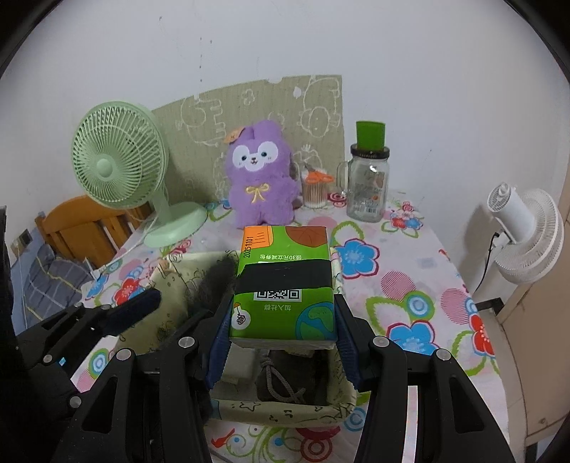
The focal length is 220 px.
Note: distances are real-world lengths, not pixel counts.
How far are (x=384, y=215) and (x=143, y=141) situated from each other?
0.46 meters

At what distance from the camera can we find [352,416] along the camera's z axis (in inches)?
6.14

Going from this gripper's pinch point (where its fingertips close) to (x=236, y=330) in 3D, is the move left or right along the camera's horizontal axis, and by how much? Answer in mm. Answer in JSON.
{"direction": "left", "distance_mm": 23}

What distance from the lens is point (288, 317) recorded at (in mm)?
97

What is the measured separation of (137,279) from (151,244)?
10.1 centimetres

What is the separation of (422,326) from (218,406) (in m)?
0.24

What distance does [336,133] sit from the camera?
428 millimetres

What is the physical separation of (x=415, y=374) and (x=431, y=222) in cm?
62.3

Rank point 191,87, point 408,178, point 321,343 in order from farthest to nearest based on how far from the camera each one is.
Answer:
point 408,178, point 191,87, point 321,343

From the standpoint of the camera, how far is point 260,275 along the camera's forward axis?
113mm

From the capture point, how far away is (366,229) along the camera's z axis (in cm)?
38.4

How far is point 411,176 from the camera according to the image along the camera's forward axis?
464 millimetres

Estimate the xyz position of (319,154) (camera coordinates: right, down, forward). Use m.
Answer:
(0.082, -0.203, 0.462)

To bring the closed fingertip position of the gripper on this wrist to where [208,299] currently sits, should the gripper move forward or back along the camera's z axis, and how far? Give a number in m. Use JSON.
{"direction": "forward", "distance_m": 0.122}

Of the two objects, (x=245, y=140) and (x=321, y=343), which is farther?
(x=245, y=140)

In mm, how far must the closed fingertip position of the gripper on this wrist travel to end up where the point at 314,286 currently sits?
30

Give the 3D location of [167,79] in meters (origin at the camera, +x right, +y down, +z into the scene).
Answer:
(-0.271, -0.385, 0.353)

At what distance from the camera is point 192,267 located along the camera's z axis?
9.16 inches

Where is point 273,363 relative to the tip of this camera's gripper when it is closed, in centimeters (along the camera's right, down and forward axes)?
(-0.9, 6.4, 3.6)

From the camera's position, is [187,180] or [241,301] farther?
[187,180]

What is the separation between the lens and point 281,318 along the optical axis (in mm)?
97

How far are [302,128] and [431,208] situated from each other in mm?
413

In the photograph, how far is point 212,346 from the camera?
0.247ft

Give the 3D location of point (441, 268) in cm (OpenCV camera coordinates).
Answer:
(25.3, 3.9, 28.2)

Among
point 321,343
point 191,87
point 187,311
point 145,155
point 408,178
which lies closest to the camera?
point 321,343

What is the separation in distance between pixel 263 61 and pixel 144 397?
0.52 meters

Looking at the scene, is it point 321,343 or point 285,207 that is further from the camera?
point 285,207
